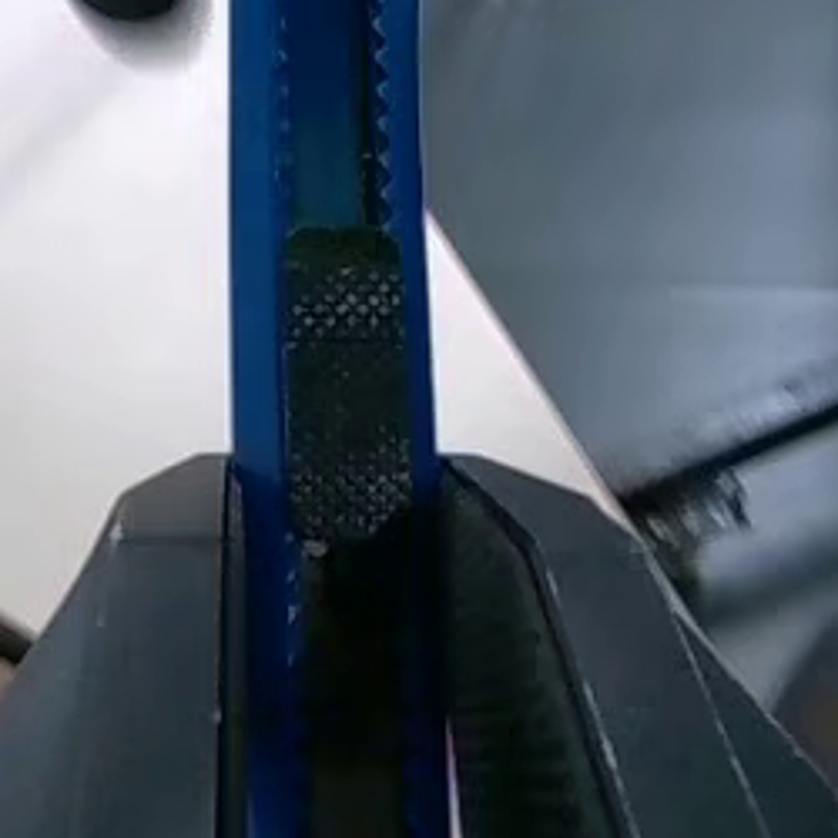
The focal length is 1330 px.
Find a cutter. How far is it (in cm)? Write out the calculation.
Position in the image: (326, 249)
Edges: (231, 423), (435, 417)
Apparent size = sqrt((435 - 231)^2 + (423 - 417)^2) = 204 px
Real size ≈ 1.5 cm
Distance = focal length * real size / apparent size = 1330 * 1.5 / 204 = 9.8 cm
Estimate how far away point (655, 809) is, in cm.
6.1
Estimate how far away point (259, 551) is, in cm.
9.5
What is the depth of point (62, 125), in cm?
34.0
